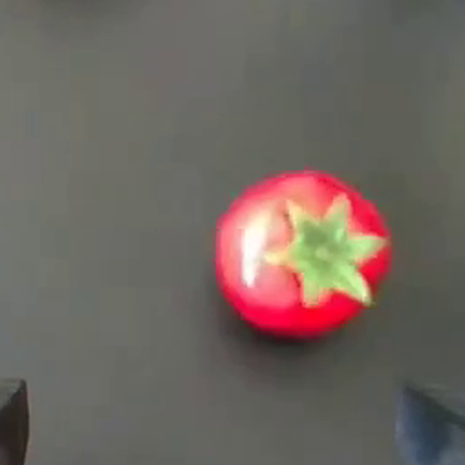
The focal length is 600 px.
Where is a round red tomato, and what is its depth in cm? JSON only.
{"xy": [301, 242], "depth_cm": 22.3}
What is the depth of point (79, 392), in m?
0.264
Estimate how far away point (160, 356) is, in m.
0.270
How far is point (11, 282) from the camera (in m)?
0.289
